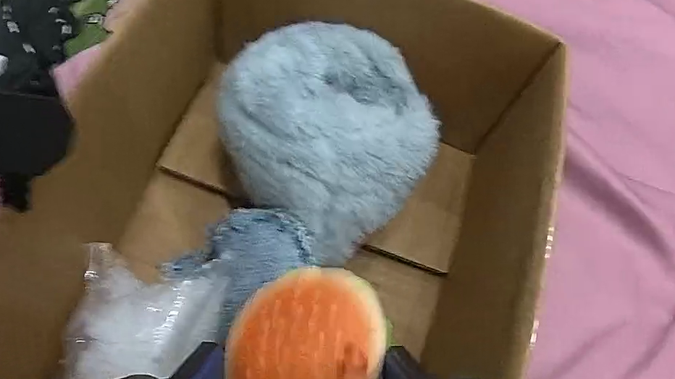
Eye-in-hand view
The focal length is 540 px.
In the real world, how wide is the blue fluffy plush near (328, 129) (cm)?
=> Looks like 8.3 cm.
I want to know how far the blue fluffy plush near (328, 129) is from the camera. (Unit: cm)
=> It's 18.6 cm away.
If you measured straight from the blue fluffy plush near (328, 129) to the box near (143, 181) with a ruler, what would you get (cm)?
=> About 9.4 cm apart.
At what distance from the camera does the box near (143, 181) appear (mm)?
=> It's about 234 mm away.
